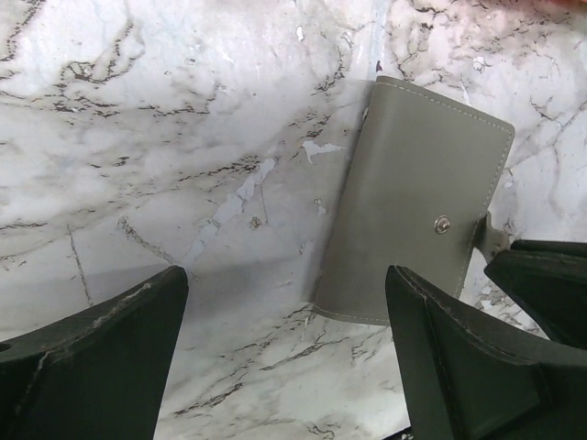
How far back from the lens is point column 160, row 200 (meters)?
0.144
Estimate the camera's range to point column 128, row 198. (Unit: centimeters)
13.9
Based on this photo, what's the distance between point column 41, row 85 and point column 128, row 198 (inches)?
1.6
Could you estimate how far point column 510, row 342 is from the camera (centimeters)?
7.5
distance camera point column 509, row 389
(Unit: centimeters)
6.1
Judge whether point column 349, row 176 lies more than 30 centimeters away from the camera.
No.
